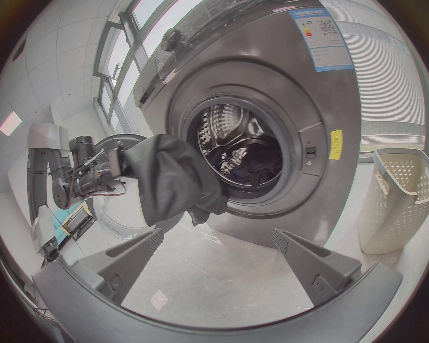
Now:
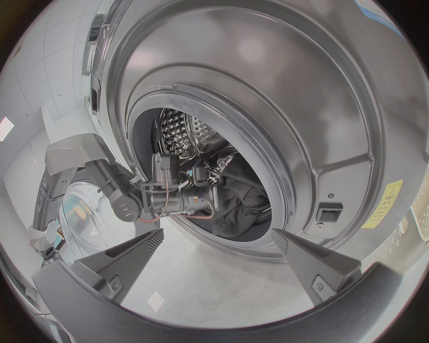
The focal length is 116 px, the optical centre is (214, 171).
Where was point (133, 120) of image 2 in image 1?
[200, 108]
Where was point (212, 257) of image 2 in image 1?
[227, 236]
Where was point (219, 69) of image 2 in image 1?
[263, 92]
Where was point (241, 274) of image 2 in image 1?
[255, 248]
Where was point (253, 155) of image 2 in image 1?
[274, 125]
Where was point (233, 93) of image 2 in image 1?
[267, 101]
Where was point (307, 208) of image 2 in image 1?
[299, 150]
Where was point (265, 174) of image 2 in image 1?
[279, 133]
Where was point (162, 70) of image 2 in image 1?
[234, 86]
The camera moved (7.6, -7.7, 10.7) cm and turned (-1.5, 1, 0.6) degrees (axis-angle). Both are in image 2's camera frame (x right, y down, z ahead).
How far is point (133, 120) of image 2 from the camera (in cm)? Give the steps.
In image 1: (200, 108)
Lens distortion: too large to triangulate
Depth ≈ 13.6 cm
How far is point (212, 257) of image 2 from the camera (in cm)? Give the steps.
In image 1: (227, 236)
Lens distortion: too large to triangulate
Depth ≈ 49.5 cm
